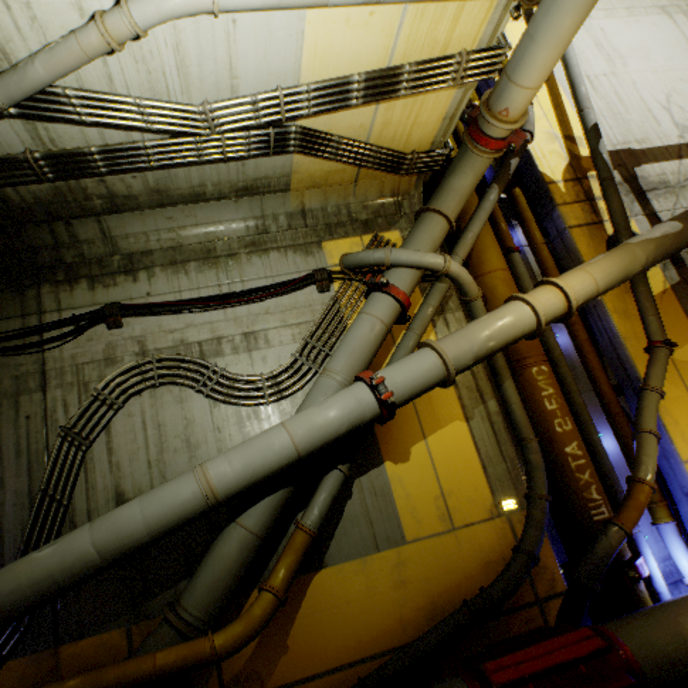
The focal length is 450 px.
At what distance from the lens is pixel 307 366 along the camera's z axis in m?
6.31

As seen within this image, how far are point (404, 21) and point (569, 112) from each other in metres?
5.76

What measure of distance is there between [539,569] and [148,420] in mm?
5405

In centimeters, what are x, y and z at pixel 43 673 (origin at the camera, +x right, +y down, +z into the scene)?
(-325, 354, 470)

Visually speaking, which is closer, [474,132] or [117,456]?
[117,456]

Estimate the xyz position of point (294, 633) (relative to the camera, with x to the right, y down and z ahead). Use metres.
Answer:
(-0.60, 3.36, 5.27)

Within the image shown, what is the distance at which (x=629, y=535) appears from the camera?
5622 millimetres

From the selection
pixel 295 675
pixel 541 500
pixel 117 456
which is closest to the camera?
pixel 295 675

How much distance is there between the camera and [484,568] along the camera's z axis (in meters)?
5.90

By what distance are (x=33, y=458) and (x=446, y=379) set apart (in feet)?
16.9

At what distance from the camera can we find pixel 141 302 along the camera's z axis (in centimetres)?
629

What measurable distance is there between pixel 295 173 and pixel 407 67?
2.07 metres

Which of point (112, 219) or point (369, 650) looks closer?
point (369, 650)

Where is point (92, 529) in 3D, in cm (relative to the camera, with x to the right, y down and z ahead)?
(-243, 179, 423)

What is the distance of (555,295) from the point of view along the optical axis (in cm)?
603

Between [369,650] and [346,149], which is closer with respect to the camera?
[369,650]

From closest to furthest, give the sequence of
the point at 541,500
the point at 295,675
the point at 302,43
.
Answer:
the point at 302,43 < the point at 295,675 < the point at 541,500

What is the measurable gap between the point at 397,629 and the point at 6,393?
5.69 meters

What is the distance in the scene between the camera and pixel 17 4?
3.61 metres

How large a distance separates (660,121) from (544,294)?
246 inches

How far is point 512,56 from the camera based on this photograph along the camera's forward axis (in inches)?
211

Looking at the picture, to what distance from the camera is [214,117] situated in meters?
5.04

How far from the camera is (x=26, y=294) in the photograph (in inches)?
238
